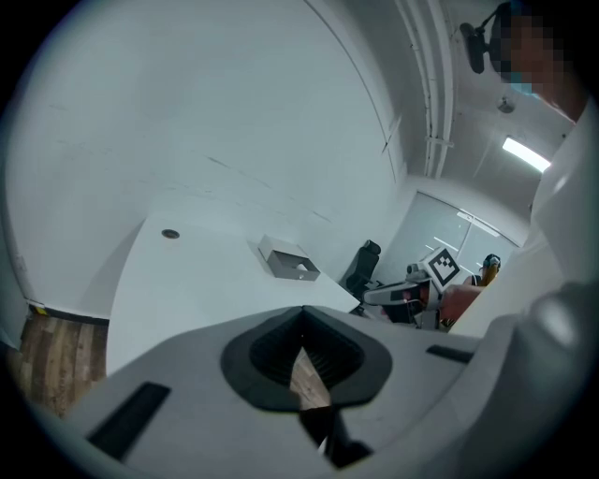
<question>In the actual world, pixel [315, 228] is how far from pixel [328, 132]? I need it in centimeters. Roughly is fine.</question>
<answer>63 cm</answer>
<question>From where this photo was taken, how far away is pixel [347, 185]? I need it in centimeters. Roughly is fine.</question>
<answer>100 cm</answer>
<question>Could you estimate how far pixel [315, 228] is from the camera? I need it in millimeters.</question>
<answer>1022 mm</answer>
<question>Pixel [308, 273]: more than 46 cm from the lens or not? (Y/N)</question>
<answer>Y</answer>
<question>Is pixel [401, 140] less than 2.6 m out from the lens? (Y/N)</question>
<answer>Y</answer>
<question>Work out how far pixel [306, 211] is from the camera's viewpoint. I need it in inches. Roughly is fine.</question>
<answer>35 in</answer>
